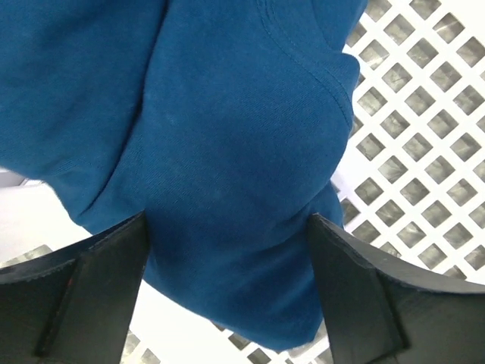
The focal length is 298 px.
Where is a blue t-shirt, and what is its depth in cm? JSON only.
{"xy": [227, 114], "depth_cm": 12.3}
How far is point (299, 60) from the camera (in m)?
0.12
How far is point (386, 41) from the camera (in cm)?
17.8
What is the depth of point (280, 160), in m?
0.13
